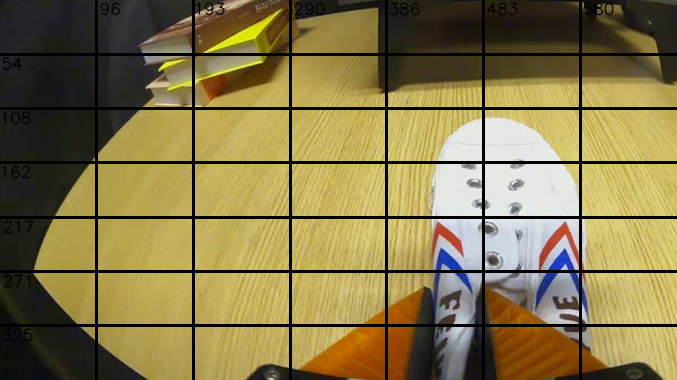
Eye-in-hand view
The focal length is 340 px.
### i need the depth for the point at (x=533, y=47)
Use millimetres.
317 mm

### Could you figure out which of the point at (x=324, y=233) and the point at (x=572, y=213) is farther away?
the point at (x=324, y=233)

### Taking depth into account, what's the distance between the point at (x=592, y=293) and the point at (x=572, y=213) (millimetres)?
56 mm

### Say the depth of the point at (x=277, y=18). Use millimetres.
432 mm

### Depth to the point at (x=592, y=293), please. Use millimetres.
136 mm

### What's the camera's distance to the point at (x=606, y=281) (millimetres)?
136 mm

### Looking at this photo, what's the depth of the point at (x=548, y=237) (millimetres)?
125 mm

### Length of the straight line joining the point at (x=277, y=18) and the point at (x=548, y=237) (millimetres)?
469 mm

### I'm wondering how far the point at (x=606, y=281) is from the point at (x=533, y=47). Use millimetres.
325 mm

